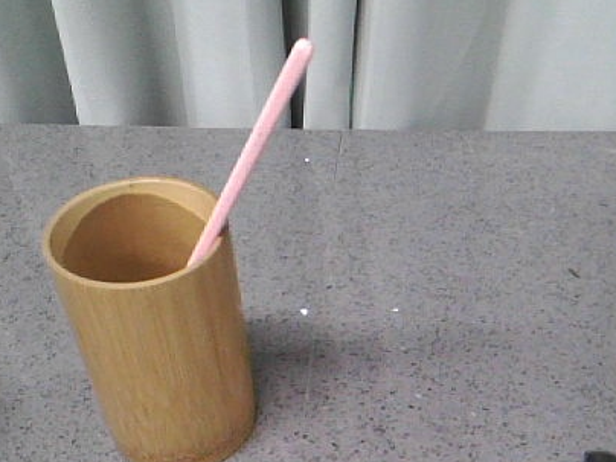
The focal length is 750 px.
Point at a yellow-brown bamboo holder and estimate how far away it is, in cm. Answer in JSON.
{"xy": [156, 331], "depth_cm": 31.2}
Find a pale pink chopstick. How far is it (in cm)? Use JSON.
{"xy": [253, 153], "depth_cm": 29.3}
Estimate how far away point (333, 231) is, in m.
0.539
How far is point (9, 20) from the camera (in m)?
0.631
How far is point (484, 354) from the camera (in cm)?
44.5
